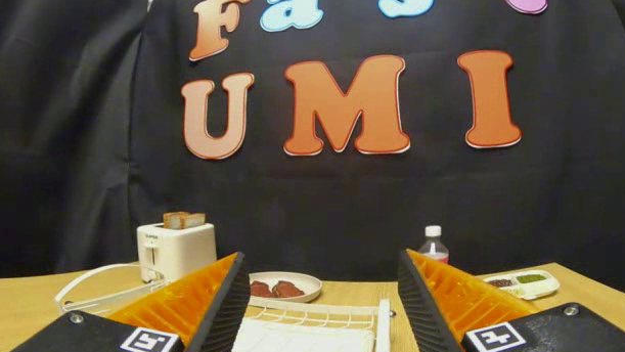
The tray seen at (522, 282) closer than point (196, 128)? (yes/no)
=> yes
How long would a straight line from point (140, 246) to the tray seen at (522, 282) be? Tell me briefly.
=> approx 79.5 centimetres
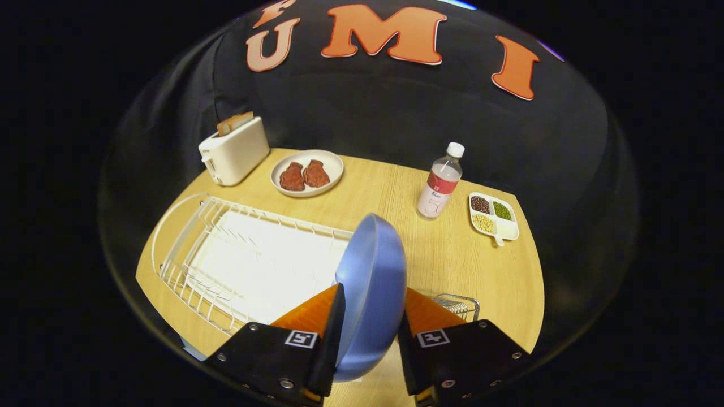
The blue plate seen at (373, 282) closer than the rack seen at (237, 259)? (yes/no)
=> yes
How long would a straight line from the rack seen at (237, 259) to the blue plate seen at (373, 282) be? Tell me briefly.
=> approx 32.6 centimetres
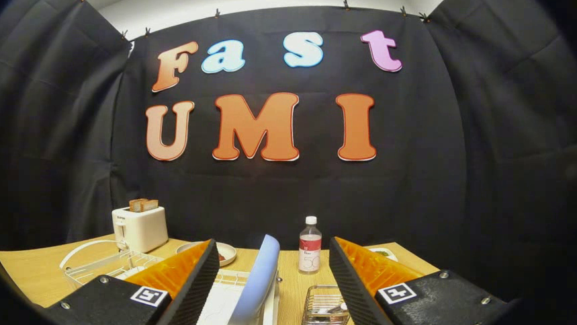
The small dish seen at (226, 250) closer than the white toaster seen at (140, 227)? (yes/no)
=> no
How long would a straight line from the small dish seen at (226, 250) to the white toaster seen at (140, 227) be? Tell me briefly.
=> approx 29.8 centimetres
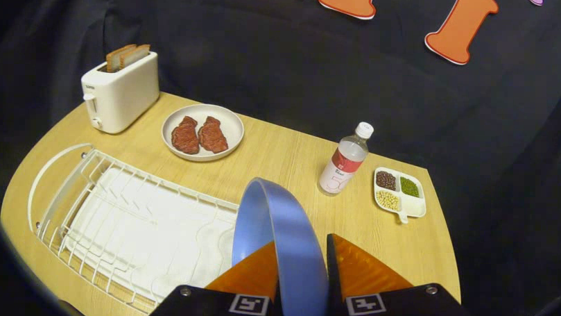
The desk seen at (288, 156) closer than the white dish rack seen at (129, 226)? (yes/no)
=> no
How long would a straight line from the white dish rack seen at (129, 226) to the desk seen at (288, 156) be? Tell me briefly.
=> approx 38.7 centimetres
